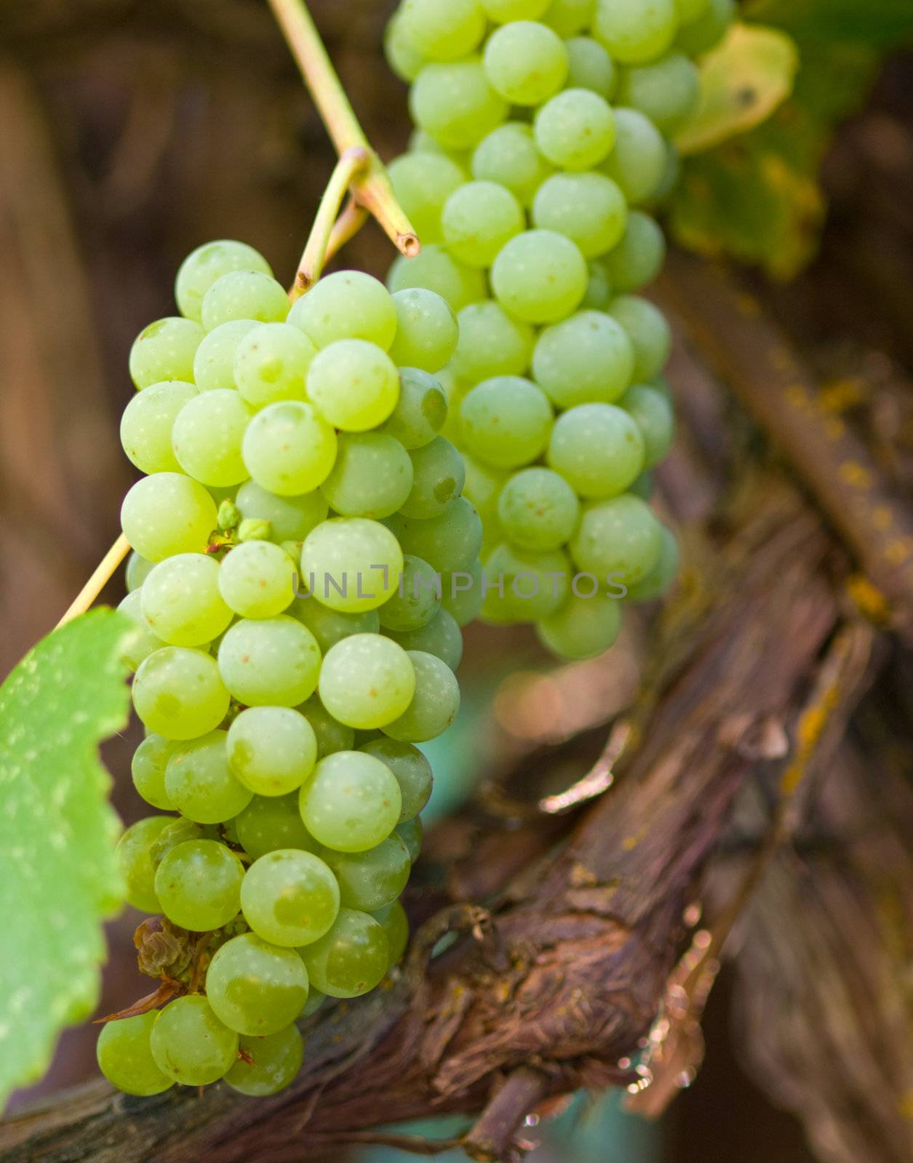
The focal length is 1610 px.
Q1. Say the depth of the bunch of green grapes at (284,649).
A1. 9.7 inches

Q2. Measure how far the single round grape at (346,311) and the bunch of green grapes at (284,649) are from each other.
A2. 2.1 inches

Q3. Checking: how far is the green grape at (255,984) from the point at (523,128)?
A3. 6.8 inches

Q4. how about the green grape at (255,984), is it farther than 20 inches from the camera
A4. no

